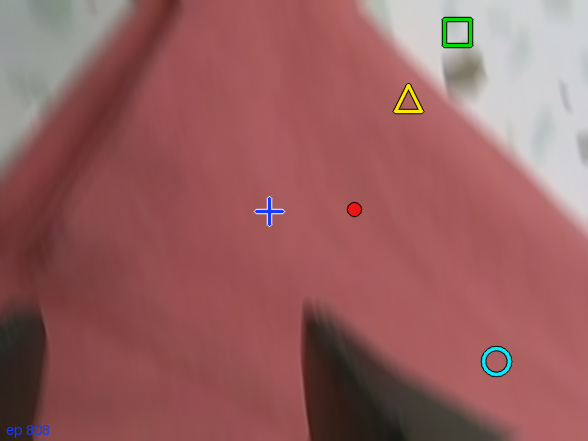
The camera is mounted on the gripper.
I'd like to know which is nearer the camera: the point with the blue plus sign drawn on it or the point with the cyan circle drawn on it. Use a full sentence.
In this photo, of the point with the blue plus sign drawn on it and the point with the cyan circle drawn on it, the one closer to the camera is the point with the blue plus sign drawn on it.
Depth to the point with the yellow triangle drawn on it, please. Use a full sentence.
In camera coordinates, the point with the yellow triangle drawn on it has a depth of 0.263 meters.
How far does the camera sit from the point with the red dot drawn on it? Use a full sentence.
The point with the red dot drawn on it sits 0.258 meters from the camera.
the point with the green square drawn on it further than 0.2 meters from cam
Yes.
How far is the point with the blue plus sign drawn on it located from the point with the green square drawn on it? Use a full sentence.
Between the point with the blue plus sign drawn on it and the point with the green square drawn on it, the distance is 0.096 meters.
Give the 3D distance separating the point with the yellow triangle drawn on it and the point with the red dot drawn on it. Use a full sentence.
Going straight from the point with the yellow triangle drawn on it to the point with the red dot drawn on it covers 0.044 meters.
